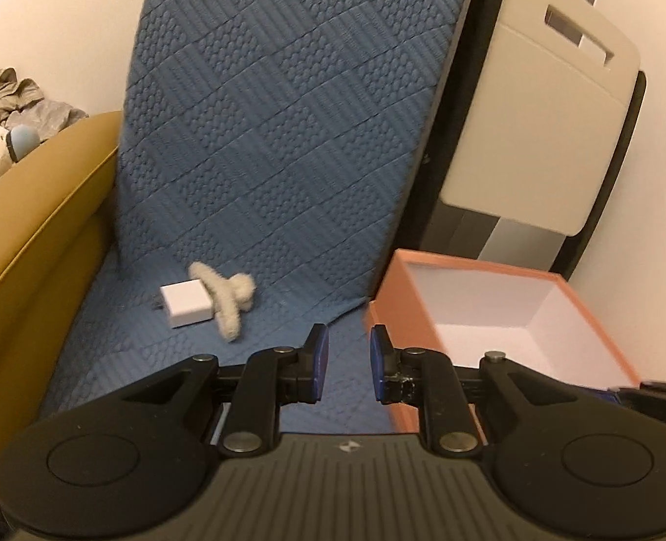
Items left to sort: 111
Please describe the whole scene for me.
A black two-fingered gripper is held open in front of a blue quilted cloth, with a small white block and a fuzzy beige item lying on it. A mustard-yellow padded piece of furniture is on the left, and an open box with a pinkish-orange outside and a white inside is on the right. Behind the box, a cream and black folded chair leans near a pale wall.

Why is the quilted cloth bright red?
The quilted cloth isn't red; it is blue.

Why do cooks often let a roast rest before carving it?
Resting helps the meat hold on to its juices when it is cut.

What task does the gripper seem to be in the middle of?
It may be about to pick up the small items on the blue quilted cloth, perhaps to put them in the open box.

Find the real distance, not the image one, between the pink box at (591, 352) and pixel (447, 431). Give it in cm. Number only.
50.3

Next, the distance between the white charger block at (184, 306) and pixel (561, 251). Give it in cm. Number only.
58.1

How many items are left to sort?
There are 111 items left to sort.

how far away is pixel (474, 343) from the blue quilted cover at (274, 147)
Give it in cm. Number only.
38.9

